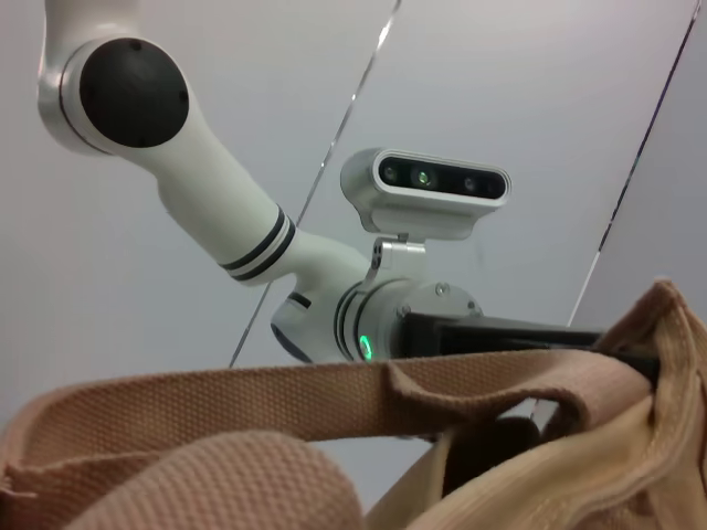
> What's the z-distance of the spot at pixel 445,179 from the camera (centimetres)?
The camera is 34.9 centimetres from the spot at pixel 445,179.
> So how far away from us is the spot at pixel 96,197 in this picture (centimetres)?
Maybe 78.0 centimetres.
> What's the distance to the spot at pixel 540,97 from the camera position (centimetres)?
I'd say 92.4 centimetres.
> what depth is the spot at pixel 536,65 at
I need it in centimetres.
92.0 centimetres.
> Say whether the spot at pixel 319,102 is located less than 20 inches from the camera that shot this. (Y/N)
N
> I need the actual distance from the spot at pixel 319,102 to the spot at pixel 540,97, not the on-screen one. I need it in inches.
Just about 12.2 inches.
